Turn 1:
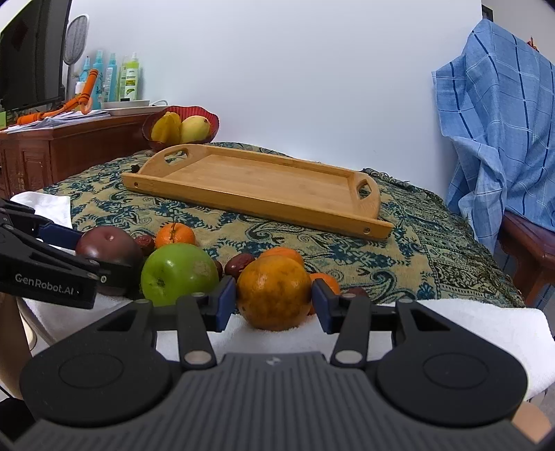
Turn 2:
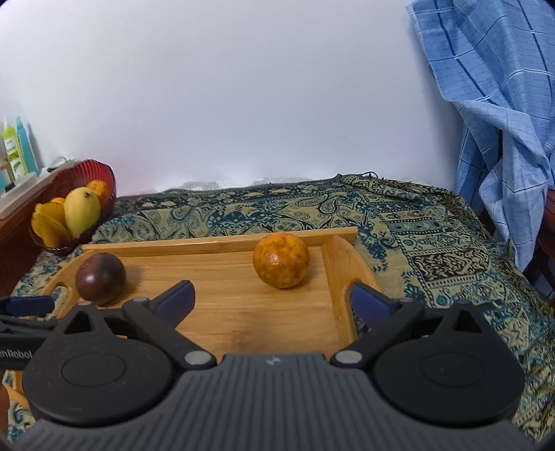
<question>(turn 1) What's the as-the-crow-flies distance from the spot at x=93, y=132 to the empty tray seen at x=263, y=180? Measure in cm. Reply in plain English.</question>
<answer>Measured point to point, the spot at x=93, y=132 and the empty tray seen at x=263, y=180 are 45.5 cm apart.</answer>
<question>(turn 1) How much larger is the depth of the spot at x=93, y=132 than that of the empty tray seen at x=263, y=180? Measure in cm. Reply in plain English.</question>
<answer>The depth of the spot at x=93, y=132 exceeds that of the empty tray seen at x=263, y=180 by 6.7 cm.</answer>
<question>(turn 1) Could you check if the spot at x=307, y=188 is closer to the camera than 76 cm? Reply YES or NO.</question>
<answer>YES.</answer>
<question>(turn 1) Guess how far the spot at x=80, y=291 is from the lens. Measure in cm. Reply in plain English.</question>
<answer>The spot at x=80, y=291 appears at a camera distance of 10.6 cm.</answer>
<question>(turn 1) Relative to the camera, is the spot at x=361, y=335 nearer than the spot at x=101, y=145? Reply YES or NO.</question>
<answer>YES.</answer>
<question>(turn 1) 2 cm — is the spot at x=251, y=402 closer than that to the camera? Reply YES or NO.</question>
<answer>NO.</answer>
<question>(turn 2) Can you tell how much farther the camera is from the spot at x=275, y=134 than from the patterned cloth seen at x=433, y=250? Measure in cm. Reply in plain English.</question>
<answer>The depth offset of the spot at x=275, y=134 relative to the patterned cloth seen at x=433, y=250 is 24.0 cm.</answer>
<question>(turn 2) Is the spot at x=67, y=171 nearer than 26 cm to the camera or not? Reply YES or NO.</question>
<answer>NO.</answer>
